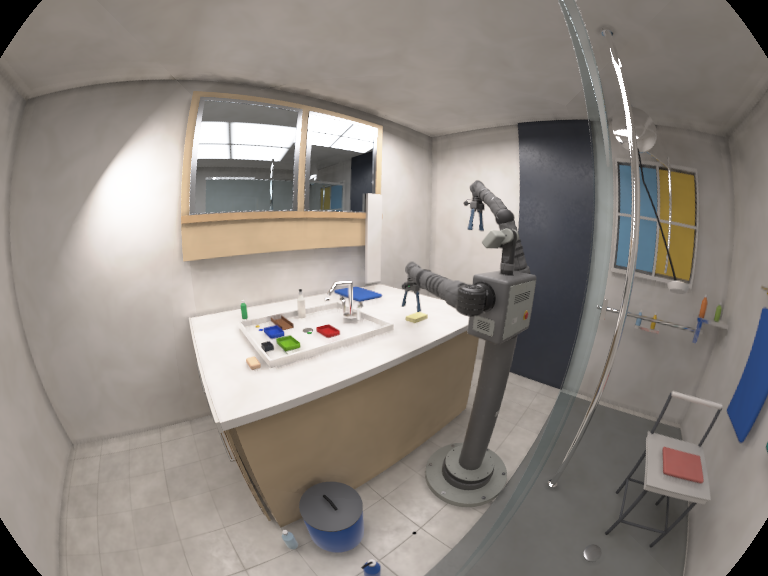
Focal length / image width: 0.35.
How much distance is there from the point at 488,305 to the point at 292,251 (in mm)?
1646

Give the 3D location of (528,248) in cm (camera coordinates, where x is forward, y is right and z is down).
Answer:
(236.3, 141.5, -38.7)

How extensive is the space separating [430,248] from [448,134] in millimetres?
1454

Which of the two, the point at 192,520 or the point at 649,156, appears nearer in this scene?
the point at 192,520

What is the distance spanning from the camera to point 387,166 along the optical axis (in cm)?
261.5

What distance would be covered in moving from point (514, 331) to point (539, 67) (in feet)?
5.582

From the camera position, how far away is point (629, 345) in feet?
5.579

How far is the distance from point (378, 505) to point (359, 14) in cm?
268.1

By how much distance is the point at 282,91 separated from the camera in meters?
1.695

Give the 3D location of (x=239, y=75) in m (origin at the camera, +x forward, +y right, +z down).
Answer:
(1.323, -1.047, -1.539)

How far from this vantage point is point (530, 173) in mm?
2197

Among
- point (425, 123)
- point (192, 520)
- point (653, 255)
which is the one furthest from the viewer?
point (425, 123)

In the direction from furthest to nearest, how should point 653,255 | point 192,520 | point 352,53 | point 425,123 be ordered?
point 425,123
point 653,255
point 352,53
point 192,520

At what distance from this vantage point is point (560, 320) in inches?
86.57

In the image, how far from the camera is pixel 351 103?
2070 mm

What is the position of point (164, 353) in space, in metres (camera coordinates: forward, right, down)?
(1.486, -1.619, 0.483)

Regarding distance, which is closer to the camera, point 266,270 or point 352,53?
point 352,53

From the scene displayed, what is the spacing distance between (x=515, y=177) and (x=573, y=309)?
1.420m

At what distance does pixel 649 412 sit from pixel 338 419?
9.388 feet

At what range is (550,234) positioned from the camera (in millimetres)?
2171

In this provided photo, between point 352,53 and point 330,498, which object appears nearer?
point 330,498

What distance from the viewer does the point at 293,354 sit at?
1.157 m

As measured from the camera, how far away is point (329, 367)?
1.140 m
